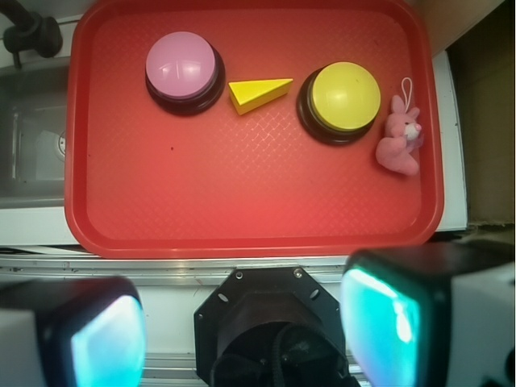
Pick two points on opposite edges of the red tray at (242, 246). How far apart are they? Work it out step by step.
Actual size ≈ 40.6 cm
Opposite edges: (67, 129), (438, 129)
Size in pixels = 438 - 67 = 371 px
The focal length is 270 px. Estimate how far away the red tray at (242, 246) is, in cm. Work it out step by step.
Depth = focal length · actual size / size in pixels = 270 · 40.6 / 371 = 29.5 cm
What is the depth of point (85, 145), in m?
0.283
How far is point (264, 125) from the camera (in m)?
0.293
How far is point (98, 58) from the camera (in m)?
0.291
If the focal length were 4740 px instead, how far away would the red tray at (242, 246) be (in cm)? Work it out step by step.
Depth = focal length · actual size / size in pixels = 4740 · 40.6 / 371 = 518.7 cm
